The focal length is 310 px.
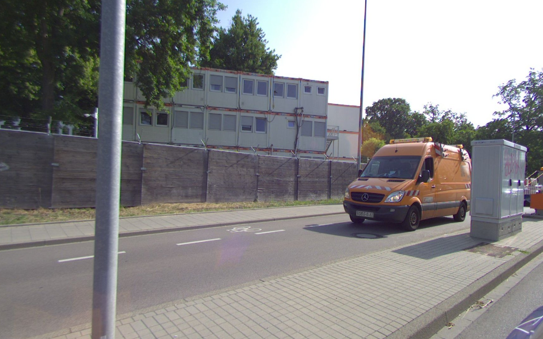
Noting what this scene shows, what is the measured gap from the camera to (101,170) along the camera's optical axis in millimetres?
9756

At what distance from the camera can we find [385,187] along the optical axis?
847cm

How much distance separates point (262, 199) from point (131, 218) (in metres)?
6.42

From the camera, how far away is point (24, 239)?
6118mm

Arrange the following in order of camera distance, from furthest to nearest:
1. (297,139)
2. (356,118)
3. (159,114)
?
(356,118)
(297,139)
(159,114)

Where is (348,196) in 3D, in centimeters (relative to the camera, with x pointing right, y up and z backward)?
(235, -78, -950)

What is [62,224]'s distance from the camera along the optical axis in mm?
7539

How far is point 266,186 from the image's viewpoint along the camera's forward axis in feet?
46.1

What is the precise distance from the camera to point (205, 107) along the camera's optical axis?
2339 cm

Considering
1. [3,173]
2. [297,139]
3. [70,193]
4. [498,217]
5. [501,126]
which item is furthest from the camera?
[501,126]

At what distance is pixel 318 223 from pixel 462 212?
217 inches

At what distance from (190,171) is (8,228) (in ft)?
18.6

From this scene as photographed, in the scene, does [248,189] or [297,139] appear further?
[297,139]

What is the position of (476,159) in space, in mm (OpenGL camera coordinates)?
(4709, 213, -7126)

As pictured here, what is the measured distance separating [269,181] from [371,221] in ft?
18.1

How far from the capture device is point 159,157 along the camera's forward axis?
10909mm

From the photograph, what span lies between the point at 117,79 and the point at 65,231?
238 inches

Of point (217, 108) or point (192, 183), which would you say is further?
point (217, 108)

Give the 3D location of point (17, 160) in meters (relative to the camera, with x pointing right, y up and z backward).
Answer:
(-6.85, 0.24, -8.48)

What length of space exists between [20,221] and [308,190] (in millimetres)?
11472

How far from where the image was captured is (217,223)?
8.72 metres

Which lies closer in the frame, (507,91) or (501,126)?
(501,126)

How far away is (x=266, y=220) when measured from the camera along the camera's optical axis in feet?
32.1
